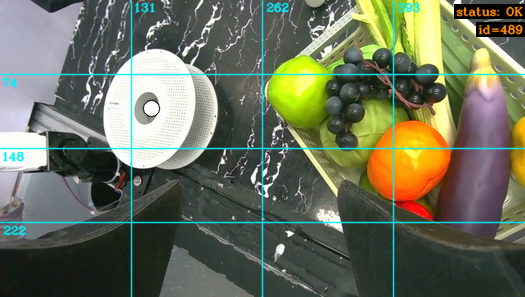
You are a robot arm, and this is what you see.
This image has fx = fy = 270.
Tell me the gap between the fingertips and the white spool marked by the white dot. 37.9 centimetres.
